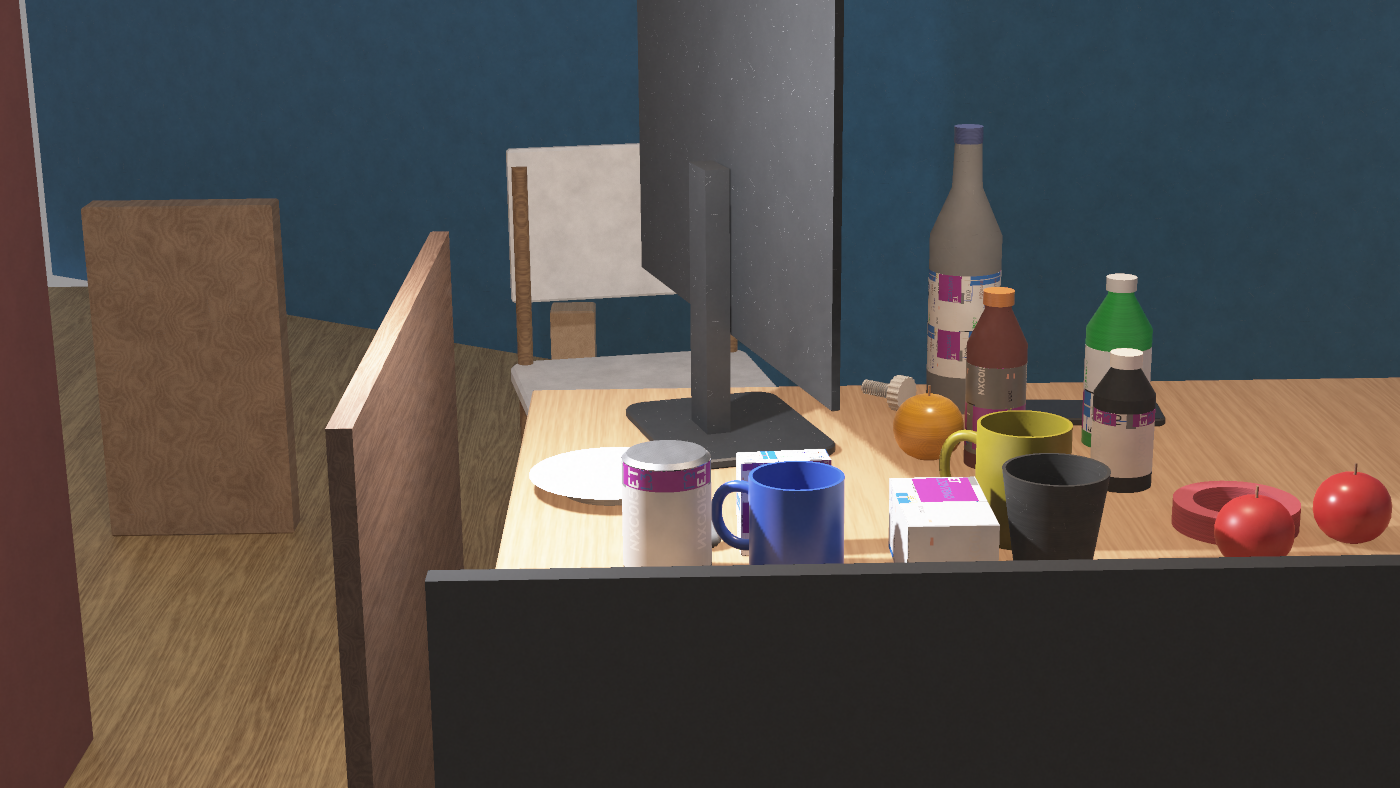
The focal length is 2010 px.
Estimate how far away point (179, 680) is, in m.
3.440
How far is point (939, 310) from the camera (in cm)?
211.7
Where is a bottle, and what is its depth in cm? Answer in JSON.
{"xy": [1124, 422], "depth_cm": 186.6}
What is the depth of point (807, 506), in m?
1.633
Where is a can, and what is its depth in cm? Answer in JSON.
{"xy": [666, 504], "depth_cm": 163.1}
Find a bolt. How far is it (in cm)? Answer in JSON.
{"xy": [892, 391], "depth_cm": 213.0}
